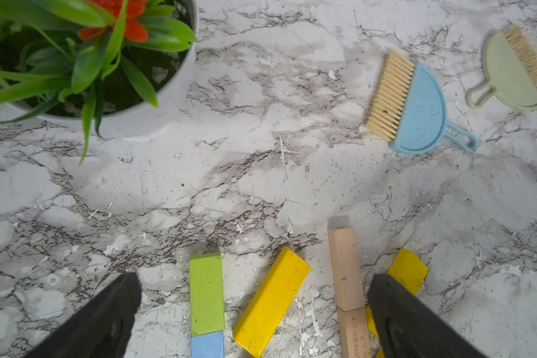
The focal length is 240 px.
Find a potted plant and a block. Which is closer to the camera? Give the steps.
Potted plant: pixel (44, 15), depth ≈ 8.6 cm
Block: pixel (269, 304), depth ≈ 22.9 cm
Comparison: 8.6 < 22.9
Answer: potted plant
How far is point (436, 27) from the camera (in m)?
0.35
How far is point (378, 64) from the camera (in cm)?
32.1
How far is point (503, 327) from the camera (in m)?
0.30
